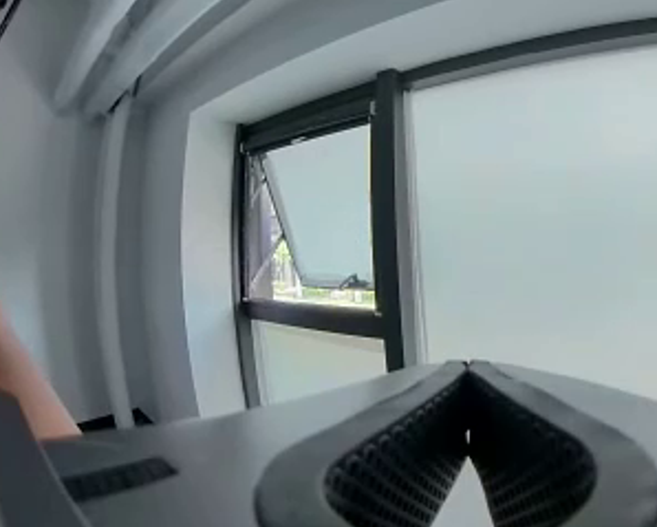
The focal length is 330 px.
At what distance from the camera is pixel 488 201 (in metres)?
0.912

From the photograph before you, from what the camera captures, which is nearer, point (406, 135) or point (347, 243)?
point (406, 135)

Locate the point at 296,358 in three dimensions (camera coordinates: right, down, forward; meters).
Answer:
(-0.152, 0.422, 1.598)

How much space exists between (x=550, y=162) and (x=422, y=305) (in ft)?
2.058

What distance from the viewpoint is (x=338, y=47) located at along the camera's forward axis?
89.7 centimetres

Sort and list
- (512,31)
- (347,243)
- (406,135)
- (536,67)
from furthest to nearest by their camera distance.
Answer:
(347,243)
(406,135)
(536,67)
(512,31)

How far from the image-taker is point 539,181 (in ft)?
2.610

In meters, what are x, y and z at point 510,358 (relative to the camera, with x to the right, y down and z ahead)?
(0.526, 0.314, 0.925)

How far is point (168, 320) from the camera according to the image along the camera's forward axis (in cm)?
169.0

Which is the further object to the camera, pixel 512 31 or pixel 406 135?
pixel 406 135

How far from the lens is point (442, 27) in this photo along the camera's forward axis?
0.725 meters

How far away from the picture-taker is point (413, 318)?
1.107 metres

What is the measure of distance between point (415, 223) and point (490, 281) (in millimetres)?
314

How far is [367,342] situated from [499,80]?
1.047m

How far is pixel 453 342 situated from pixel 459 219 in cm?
40.9

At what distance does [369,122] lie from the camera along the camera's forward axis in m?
1.152

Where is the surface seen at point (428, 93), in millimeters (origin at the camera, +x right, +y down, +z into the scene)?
(310, -575, 1010)

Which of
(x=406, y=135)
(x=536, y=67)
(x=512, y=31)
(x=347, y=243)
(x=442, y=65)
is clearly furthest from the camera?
(x=347, y=243)

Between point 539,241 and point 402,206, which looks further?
point 402,206

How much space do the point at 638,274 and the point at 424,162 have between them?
2.479 ft

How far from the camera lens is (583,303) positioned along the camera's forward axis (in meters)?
0.753

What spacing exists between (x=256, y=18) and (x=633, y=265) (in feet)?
4.980

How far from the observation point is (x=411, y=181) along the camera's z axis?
3.539ft
